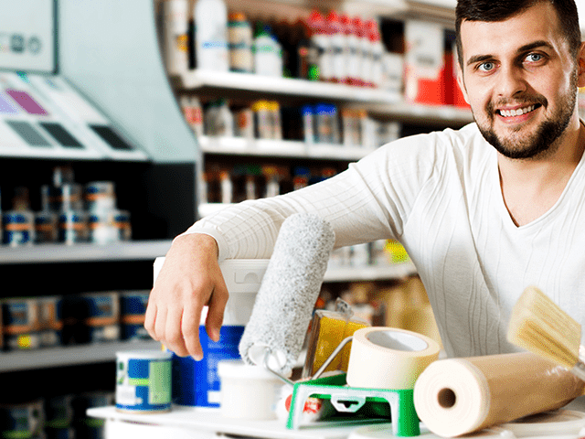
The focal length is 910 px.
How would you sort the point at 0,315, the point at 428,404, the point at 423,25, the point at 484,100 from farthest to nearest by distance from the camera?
the point at 423,25
the point at 0,315
the point at 484,100
the point at 428,404

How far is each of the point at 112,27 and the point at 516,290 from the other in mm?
2119

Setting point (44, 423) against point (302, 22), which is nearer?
point (44, 423)

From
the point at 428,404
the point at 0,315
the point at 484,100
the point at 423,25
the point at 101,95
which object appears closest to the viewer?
the point at 428,404

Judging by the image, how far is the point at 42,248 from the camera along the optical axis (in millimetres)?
2866

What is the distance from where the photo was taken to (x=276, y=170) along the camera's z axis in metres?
3.90

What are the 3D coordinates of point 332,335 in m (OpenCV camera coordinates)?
(0.06, 0.18, 1.38)

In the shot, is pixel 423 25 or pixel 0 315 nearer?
pixel 0 315

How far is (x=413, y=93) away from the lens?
413 centimetres

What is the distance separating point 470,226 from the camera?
1688 millimetres

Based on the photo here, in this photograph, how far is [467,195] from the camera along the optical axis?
1724mm

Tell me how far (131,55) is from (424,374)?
236 centimetres

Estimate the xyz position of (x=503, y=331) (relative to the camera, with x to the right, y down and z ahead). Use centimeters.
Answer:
(39, 21, 166)

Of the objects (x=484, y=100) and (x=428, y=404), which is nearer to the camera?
(x=428, y=404)

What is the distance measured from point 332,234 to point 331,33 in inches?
100

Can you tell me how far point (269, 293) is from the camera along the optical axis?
4.24ft

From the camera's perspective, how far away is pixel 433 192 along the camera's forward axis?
1.77m

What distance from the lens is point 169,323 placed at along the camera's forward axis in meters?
1.36

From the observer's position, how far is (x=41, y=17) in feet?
11.3

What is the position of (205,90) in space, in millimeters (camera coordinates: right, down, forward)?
(-355, -526, 3703)

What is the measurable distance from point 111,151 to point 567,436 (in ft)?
7.47

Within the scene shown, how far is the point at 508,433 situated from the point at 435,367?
0.13 m

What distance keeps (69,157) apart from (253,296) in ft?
5.99
